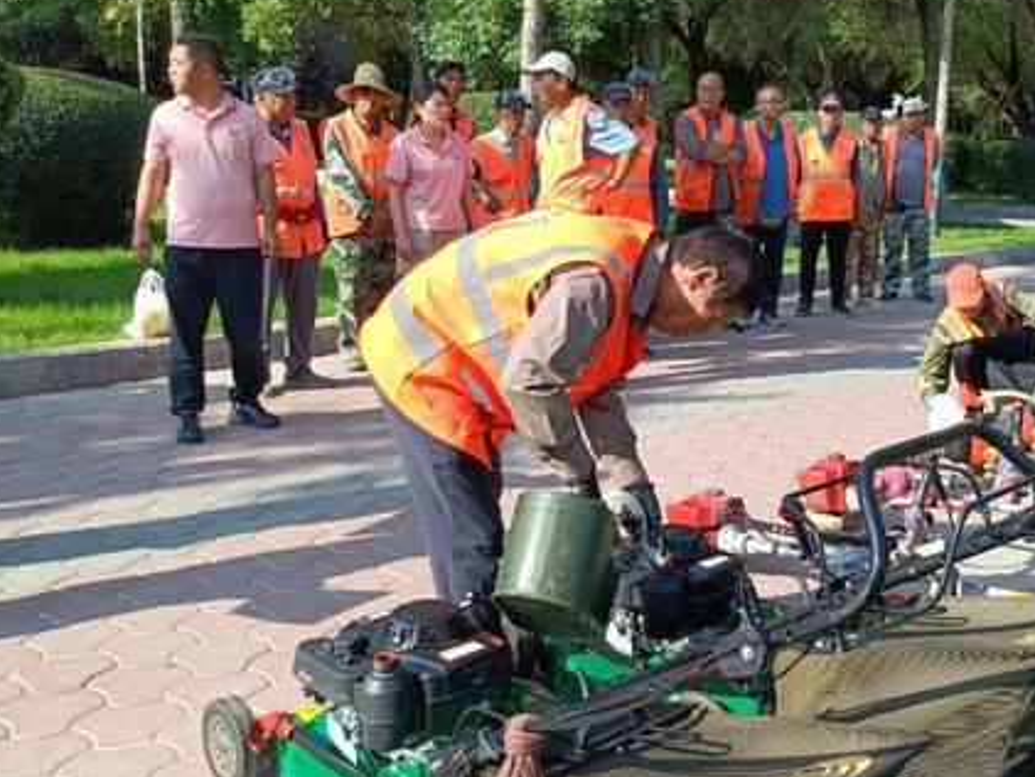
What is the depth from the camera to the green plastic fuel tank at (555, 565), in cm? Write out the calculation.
Edge pixels: (557, 489), (557, 637)
True size across the view ≈ 32.3 cm
Size in pixels = 637 - 489 = 148 px
Focal length ≈ 1340 px
Distance = focal length * true size / size in pixels = 1340 * 32.3 / 148 = 292.4 cm
